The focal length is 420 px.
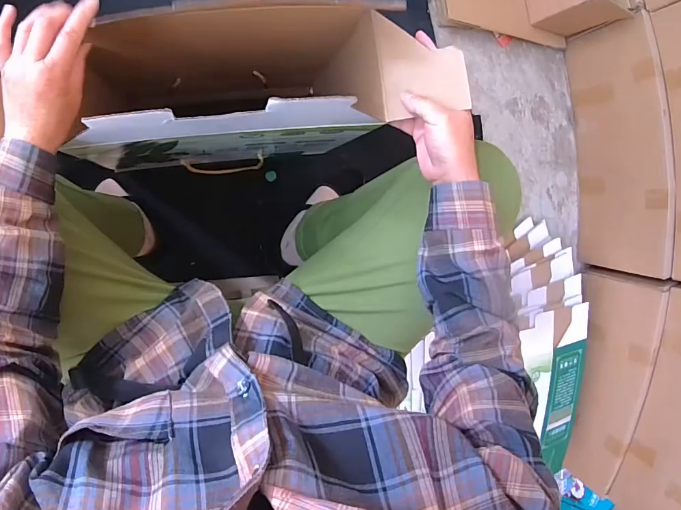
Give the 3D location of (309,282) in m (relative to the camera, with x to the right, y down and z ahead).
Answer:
(-0.035, 0.032, 0.481)

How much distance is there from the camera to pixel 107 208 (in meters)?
0.508

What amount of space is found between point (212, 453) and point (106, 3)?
83.4 cm

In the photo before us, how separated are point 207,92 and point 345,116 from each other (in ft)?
1.297

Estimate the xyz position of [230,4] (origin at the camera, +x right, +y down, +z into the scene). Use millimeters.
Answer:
(-82, -212, 302)

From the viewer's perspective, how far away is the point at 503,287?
0.385m

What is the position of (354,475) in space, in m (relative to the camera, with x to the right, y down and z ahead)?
(0.017, 0.135, 0.233)

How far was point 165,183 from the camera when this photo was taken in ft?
2.283

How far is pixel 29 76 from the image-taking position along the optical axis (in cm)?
23.1

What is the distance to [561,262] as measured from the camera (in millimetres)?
927

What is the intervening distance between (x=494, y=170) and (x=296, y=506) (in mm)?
395

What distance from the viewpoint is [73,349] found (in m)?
0.366

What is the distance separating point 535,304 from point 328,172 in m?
0.562

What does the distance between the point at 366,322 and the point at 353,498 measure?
0.918ft

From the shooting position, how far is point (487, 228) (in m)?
0.382

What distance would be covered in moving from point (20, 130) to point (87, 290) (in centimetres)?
18.1

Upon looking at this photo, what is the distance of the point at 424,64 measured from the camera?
38.9cm

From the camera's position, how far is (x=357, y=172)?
783mm
